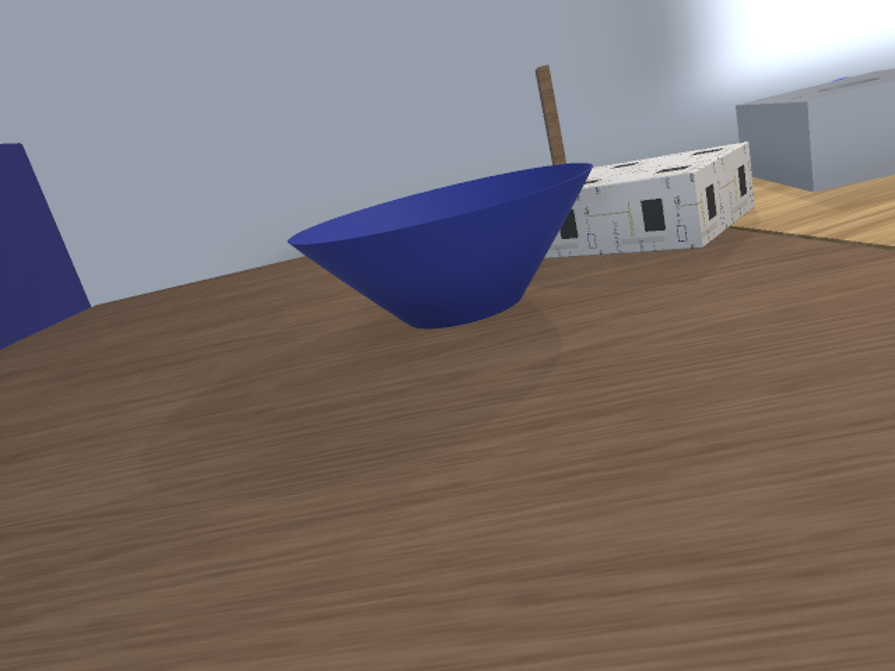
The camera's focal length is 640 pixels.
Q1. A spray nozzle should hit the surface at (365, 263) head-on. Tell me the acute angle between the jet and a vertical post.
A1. Approximately 52°

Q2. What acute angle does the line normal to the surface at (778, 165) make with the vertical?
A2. Approximately 90°

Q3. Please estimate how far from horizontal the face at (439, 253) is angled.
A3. Approximately 52°

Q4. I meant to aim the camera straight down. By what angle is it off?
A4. Approximately 73°

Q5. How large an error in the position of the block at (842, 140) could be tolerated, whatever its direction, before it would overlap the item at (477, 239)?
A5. Approximately 18 cm

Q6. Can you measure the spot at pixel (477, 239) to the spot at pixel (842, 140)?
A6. Approximately 30 cm

